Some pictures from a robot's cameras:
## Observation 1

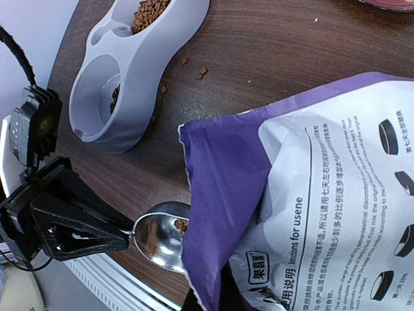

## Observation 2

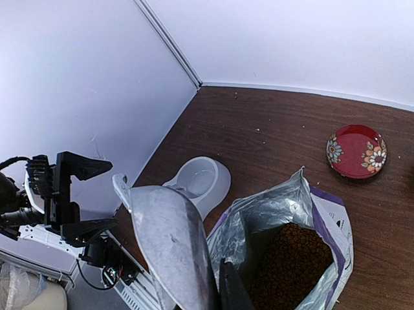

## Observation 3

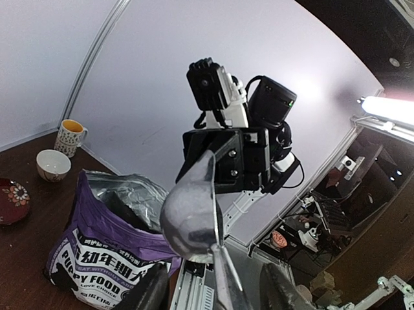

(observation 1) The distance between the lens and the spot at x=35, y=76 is 42 cm.
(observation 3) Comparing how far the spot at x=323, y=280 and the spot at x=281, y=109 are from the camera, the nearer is the spot at x=281, y=109.
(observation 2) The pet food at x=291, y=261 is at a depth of 33 cm.
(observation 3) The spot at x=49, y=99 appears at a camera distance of 64 cm.
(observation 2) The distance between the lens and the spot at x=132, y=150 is 80 cm.
